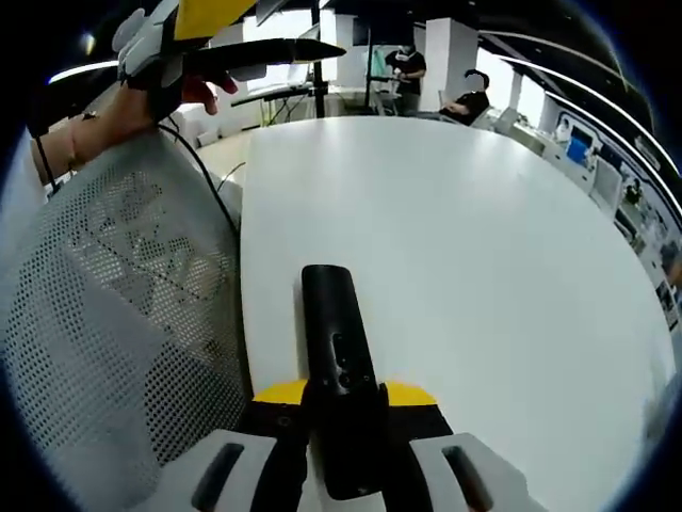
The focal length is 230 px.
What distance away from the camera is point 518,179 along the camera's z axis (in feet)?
1.148

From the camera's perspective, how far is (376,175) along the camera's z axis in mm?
297

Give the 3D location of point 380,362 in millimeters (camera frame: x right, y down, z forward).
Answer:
(25, 56, 136)

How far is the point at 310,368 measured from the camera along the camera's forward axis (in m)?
0.119

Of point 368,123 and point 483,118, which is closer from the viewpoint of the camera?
point 368,123

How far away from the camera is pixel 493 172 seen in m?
0.354

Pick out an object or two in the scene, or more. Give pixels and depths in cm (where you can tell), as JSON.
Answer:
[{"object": "slim black bar-shaped remote control", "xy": [339, 373], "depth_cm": 11.1}, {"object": "broad white tabletop", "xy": [480, 245], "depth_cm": 20.6}, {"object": "thin black cable", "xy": [208, 180]}]

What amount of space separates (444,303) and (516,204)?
272mm

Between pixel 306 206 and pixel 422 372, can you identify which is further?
pixel 306 206

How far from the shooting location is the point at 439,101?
2.196m

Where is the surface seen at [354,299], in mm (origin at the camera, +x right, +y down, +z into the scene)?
(8, 15, 144)

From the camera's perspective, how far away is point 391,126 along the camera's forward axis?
0.522 metres

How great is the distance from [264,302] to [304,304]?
0.040 m

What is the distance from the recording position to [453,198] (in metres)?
0.264

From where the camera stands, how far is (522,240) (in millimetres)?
216

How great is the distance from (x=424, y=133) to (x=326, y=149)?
31.5 centimetres

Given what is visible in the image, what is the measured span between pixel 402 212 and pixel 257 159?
0.951ft

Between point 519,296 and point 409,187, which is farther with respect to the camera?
point 409,187
